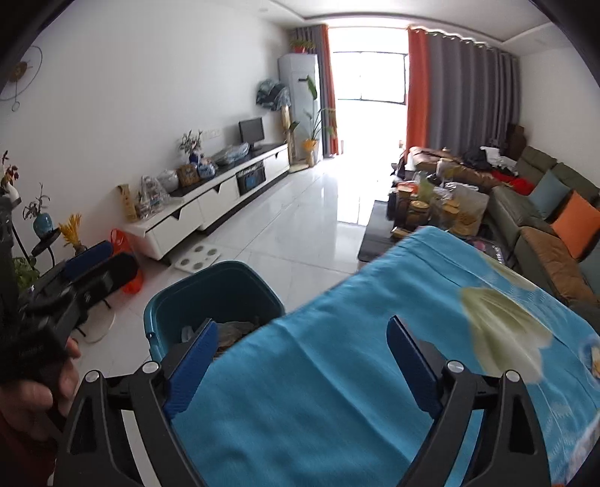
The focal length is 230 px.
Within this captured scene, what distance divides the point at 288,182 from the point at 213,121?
1156 millimetres

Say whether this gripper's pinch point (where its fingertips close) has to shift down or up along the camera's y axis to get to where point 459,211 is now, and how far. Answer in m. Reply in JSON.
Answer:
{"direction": "up", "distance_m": 0.249}

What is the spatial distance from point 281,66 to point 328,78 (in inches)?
29.27

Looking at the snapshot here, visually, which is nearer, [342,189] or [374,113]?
[342,189]

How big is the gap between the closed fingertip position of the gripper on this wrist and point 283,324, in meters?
0.105

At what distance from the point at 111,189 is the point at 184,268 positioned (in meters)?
0.849

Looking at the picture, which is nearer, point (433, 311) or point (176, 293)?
point (433, 311)

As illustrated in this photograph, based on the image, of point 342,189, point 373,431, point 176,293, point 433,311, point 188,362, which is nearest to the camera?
point 188,362

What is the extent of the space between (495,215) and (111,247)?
2266mm

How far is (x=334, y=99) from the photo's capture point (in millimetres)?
2920

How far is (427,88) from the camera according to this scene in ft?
7.387

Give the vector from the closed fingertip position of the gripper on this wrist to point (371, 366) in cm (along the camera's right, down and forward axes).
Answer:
(6.1, 5.9, 5.5)

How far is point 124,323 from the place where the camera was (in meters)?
1.059

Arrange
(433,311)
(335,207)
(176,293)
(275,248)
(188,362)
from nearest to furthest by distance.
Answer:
(188,362)
(433,311)
(176,293)
(275,248)
(335,207)

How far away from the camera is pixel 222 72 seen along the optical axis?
1782 millimetres

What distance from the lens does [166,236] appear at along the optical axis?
1413mm

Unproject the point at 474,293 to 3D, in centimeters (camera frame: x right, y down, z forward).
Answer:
(22.1, 4.3, 23.4)

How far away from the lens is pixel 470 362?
16.7cm

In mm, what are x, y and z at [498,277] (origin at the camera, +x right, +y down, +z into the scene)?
(291, 26, 249)

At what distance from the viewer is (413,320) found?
21.9cm

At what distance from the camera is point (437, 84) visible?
7.080ft

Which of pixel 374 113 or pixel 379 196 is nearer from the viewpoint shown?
pixel 379 196

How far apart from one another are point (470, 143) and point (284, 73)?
115.38 inches

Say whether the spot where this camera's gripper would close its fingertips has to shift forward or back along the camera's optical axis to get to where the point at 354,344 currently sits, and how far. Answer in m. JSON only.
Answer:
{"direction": "forward", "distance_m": 0.074}

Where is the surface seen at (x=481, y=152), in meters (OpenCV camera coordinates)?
(2.115, -1.273, 1.885)

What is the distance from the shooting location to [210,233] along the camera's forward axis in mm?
1833

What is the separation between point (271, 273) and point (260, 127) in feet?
7.036
